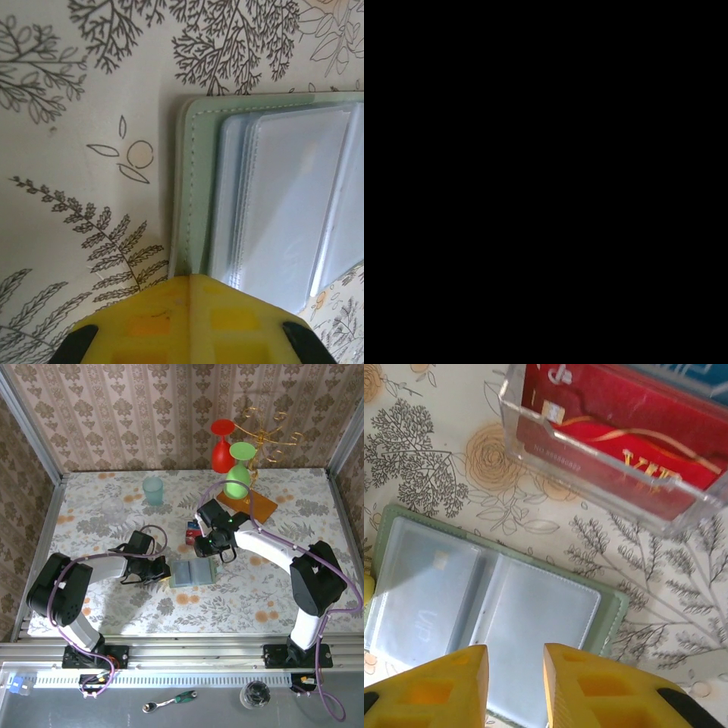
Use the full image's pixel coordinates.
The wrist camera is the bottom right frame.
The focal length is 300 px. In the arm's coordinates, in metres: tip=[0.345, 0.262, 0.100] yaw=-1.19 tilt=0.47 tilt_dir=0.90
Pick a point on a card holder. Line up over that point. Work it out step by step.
Card holder: pixel (488, 615)
Going straight down, the gripper lands at: (547, 602)
Gap right in the image ≈ -0.035 m
Gap up in the image ≈ -0.010 m
Image right, in the arm's axes = (cos(yaw), sin(yaw)) = (cos(-1.19), sin(-1.19)) = (0.372, -0.928)
Image up, in the arm's axes = (-sin(yaw), cos(yaw)) = (0.928, 0.372)
Move = gap right × image right + gap up × image up = -0.035 × (0.372, -0.928) + (-0.010) × (0.928, 0.372) = (-0.022, 0.029) m
New position = tip + move = (0.345, 0.262) + (-0.022, 0.029) = (0.323, 0.291) m
Distance to move = √((-0.022)² + 0.029²) = 0.036 m
Lined up to begin with (within 0.02 m)? 0.036 ≥ 0.02, so no
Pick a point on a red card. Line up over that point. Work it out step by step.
Red card: pixel (624, 428)
Going straight down, the gripper lands at: (547, 602)
Gap right in the image ≈ 0.038 m
Gap up in the image ≈ 0.084 m
Image right, in the arm's axes = (cos(yaw), sin(yaw)) = (cos(-1.19), sin(-1.19)) = (0.372, -0.928)
Image up, in the arm's axes = (-sin(yaw), cos(yaw)) = (0.928, 0.372)
Move = gap right × image right + gap up × image up = 0.038 × (0.372, -0.928) + 0.084 × (0.928, 0.372) = (0.092, -0.004) m
New position = tip + move = (0.345, 0.262) + (0.092, -0.004) = (0.437, 0.258) m
Distance to move = √(0.092² + (-0.004)²) = 0.092 m
Lined up to begin with (within 0.02 m)? 0.092 ≥ 0.02, so no
